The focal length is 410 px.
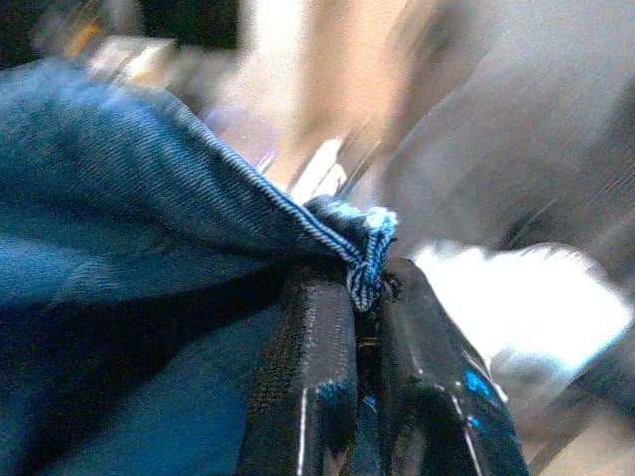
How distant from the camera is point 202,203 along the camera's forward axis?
7.9 centimetres

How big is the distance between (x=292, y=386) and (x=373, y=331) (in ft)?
0.08

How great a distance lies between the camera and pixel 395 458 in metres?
0.06

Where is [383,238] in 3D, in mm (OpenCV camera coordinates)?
(13, 0, 76)

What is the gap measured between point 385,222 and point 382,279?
0.01m

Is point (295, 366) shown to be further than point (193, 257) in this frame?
No

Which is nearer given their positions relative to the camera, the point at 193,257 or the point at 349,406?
the point at 349,406

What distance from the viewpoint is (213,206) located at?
79mm

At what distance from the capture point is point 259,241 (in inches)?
3.23

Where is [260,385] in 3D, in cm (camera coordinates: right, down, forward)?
(-0.9, 2.2, 6.1)

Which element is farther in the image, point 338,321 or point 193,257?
point 193,257

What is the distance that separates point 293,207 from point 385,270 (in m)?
0.02

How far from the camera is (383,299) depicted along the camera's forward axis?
74 mm

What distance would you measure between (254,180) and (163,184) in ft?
0.07

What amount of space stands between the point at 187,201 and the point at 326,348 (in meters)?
0.04

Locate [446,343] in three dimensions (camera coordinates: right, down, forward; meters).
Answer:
(0.020, 0.017, 0.063)

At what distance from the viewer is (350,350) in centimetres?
6.3

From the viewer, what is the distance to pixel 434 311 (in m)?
0.07

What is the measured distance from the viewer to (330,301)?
7.0cm

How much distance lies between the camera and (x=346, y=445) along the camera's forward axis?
5.8 cm
